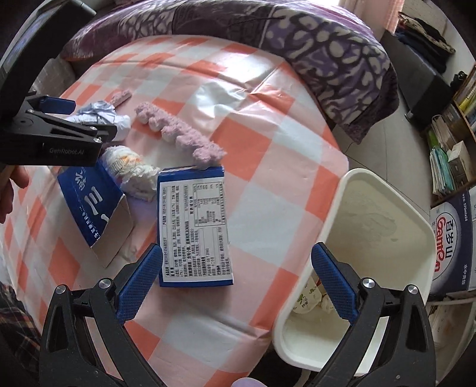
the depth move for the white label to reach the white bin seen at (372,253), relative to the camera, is farther
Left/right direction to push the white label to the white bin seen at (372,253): right.
